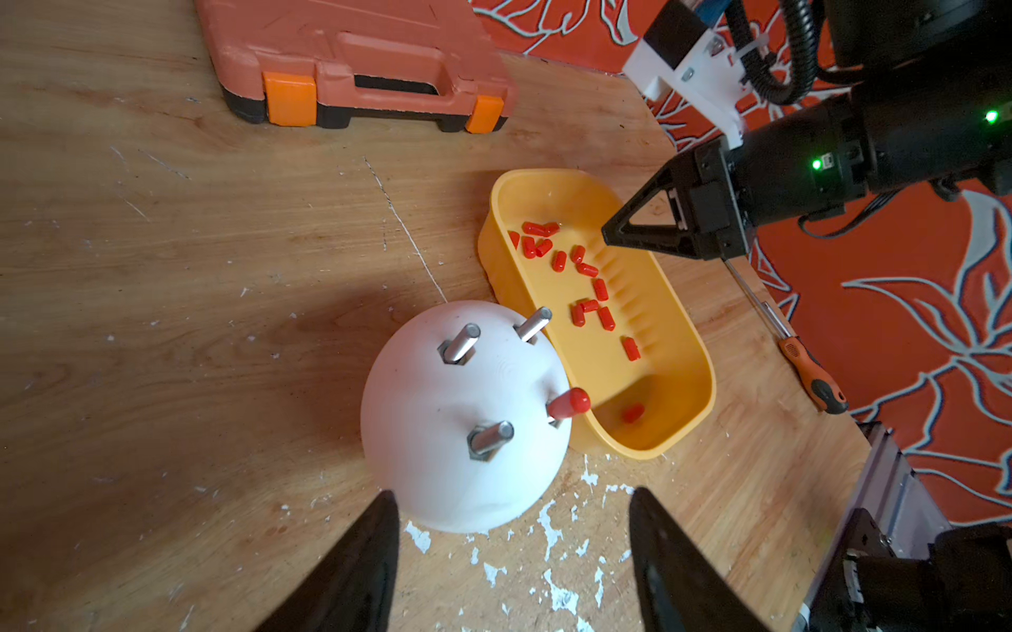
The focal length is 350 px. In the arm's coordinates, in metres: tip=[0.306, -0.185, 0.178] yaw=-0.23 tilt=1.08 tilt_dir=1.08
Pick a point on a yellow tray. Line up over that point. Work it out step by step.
Yellow tray: at (669, 380)
Going straight down, the gripper lands at: (433, 518)
Gap right in the image ≈ 0.238 m
Gap up in the image ≈ 0.116 m
Image right, in the arm's axes = (cos(yaw), sin(yaw)) = (cos(-0.23), sin(-0.23)) = (0.974, -0.228)
Image up, in the arm's axes = (-sin(yaw), cos(yaw)) = (0.228, 0.974)
Move = gap right · image right + gap up · image up = 0.238 · (0.974, -0.228) + 0.116 · (0.228, 0.974) = (0.258, 0.059) m
Goal = tip + move = (0.306, -0.185) + (0.258, 0.059) = (0.564, -0.126) m
Distance to move = √(0.258² + 0.059²) = 0.265 m
Lined up to begin with (within 0.02 m)? 0.265 ≥ 0.02, so no
